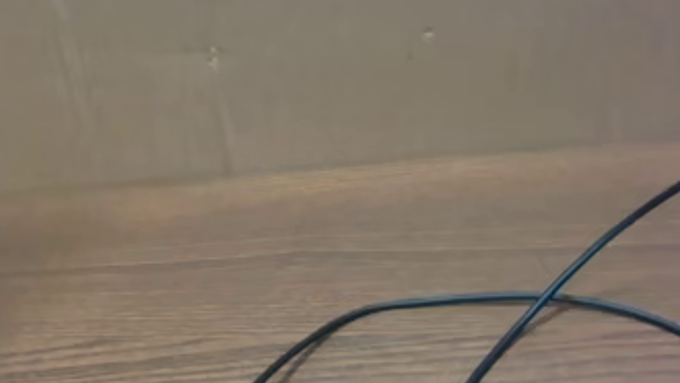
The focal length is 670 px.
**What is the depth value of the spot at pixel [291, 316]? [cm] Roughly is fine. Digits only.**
43

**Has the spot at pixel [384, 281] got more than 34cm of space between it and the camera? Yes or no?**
Yes

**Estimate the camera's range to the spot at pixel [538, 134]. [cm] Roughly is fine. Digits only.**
62

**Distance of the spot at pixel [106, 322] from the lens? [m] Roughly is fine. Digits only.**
0.45

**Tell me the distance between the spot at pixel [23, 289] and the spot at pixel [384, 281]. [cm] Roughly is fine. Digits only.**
28

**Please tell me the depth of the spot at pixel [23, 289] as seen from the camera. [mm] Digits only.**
498

